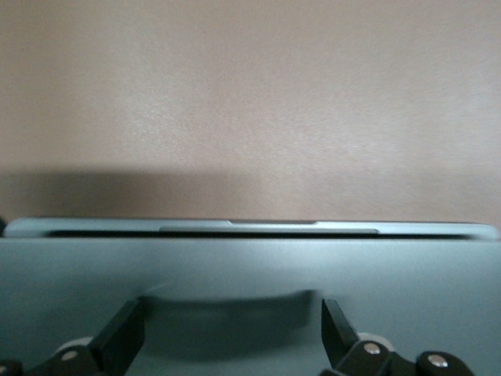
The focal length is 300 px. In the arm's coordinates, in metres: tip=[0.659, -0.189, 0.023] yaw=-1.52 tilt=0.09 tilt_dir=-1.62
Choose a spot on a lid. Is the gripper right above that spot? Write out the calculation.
Lid: at (250, 274)
Where the gripper would land: (233, 305)
Error right in the picture ≈ 0.010 m
Error up in the picture ≈ 0.017 m
Picture right, in the arm's axes = (cos(yaw), sin(yaw)) = (cos(-1.52), sin(-1.52)) = (0.051, -0.999)
Picture up, in the arm's axes = (-sin(yaw), cos(yaw)) = (0.999, 0.051)
Move = error right × picture right + error up × picture up = 0.010 × (0.051, -0.999) + 0.017 × (0.999, 0.051) = (0.017, -0.009) m
Goal = tip + move = (0.659, -0.189) + (0.017, -0.009) = (0.676, -0.198) m
Length of the move = √(0.017² + (-0.009)²) = 0.019 m
Lined up (within 0.02 m)? 0.019 < 0.02, so yes
